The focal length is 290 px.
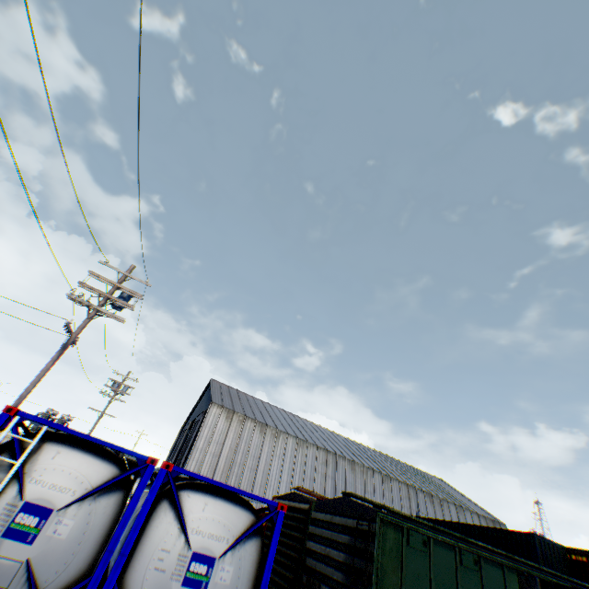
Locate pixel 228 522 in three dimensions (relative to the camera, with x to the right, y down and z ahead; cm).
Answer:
(-139, 481, 621)

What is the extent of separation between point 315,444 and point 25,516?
118 ft

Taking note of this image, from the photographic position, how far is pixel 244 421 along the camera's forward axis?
34.3 meters

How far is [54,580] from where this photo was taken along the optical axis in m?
4.83

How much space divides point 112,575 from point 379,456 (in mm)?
51757

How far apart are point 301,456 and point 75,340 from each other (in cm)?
3096

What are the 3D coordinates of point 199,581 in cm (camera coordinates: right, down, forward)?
(-178, 537, 552)

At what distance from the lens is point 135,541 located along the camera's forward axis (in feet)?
18.2

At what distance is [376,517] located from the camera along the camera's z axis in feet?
23.2

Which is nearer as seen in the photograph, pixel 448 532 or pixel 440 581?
pixel 440 581

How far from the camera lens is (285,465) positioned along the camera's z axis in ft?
110

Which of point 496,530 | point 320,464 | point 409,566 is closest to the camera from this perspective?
point 409,566

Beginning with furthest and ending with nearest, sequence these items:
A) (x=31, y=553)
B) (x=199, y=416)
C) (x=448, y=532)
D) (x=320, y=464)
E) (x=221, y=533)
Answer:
(x=199, y=416), (x=320, y=464), (x=448, y=532), (x=221, y=533), (x=31, y=553)

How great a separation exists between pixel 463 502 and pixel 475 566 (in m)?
49.7

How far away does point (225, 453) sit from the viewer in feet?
102

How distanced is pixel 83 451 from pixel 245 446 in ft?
99.0

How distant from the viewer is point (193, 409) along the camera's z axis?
49656mm

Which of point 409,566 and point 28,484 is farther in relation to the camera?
point 409,566

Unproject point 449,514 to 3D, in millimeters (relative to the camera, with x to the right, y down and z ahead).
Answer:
(21178, 30101, 40219)

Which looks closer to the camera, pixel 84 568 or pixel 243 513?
pixel 84 568

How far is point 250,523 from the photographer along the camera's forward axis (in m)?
6.45

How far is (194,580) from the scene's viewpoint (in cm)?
549

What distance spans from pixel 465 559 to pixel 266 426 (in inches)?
1181
